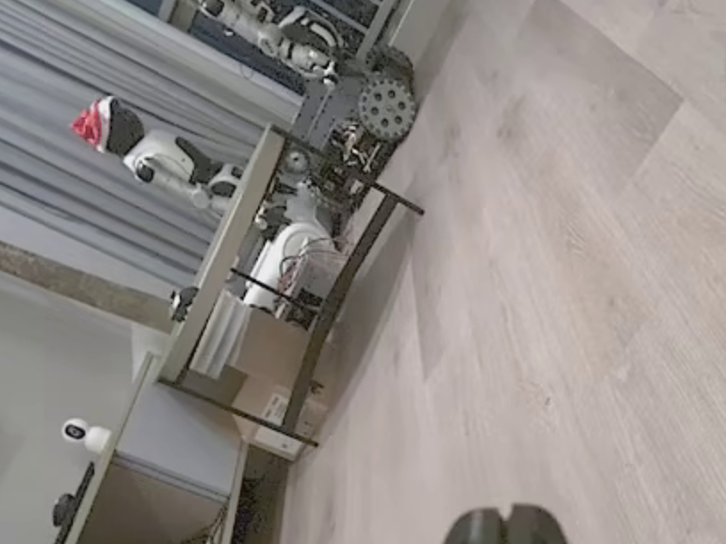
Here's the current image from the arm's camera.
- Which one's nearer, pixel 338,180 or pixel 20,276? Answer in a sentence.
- Looking at pixel 338,180 and pixel 20,276, the camera sits closer to pixel 20,276.
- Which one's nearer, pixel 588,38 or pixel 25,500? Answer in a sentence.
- Looking at pixel 588,38 and pixel 25,500, the camera sits closer to pixel 588,38.
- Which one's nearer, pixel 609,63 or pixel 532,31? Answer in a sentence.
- Looking at pixel 609,63 and pixel 532,31, the camera sits closer to pixel 609,63.
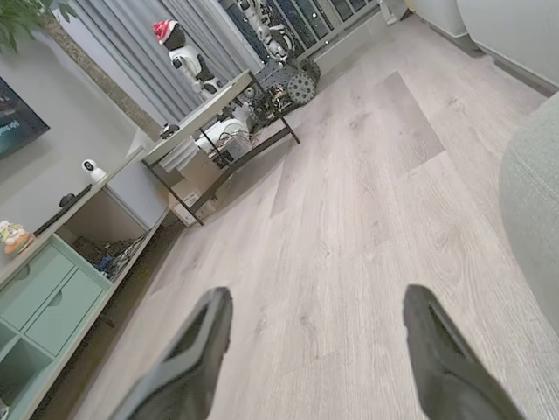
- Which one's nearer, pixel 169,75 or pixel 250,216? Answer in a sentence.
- Looking at pixel 169,75 and pixel 250,216, the camera sits closer to pixel 250,216.
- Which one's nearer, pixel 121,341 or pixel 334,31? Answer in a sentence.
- Looking at pixel 121,341 and pixel 334,31, the camera sits closer to pixel 121,341.
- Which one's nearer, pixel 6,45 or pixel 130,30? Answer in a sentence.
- Looking at pixel 6,45 and pixel 130,30, the camera sits closer to pixel 6,45.
